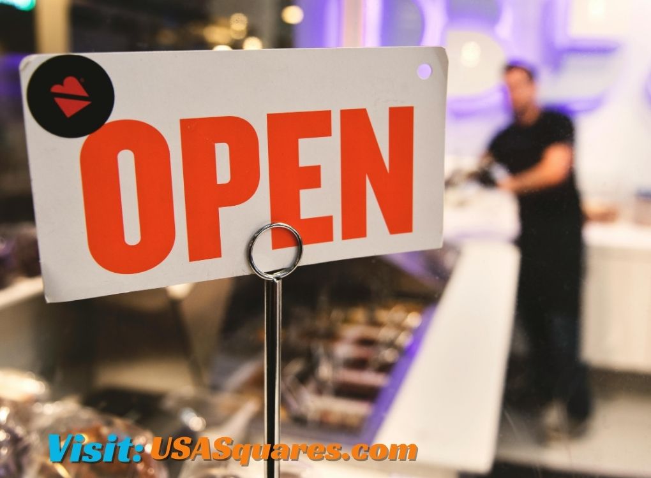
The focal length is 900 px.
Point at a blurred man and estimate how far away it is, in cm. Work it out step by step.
Pixel: (547, 250)
Endpoints: (526, 65), (567, 433)
Apparent size = sqrt((567 - 526)^2 + (433 - 65)^2) = 370 px
Physical size ≈ 173.0 cm
Depth = focal length * physical size / apparent size = 900 * 173.0 / 370 = 420.8 cm
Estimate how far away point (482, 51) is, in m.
4.087
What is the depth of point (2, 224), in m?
5.708
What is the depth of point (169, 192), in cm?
322.1
